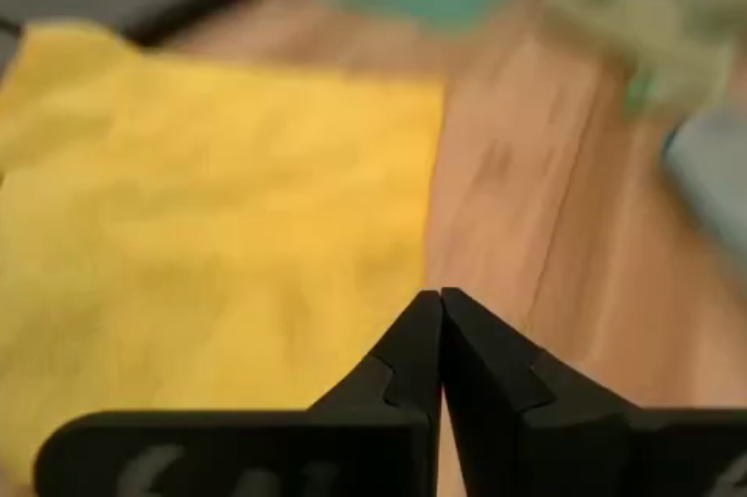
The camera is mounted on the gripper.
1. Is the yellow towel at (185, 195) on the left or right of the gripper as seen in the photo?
Left.
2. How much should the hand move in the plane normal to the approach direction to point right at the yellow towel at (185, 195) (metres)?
Left: 0.120 m, down: 0.021 m.
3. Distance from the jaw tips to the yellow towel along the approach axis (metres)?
About 0.160 m.
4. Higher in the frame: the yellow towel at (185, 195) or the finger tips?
The yellow towel at (185, 195).
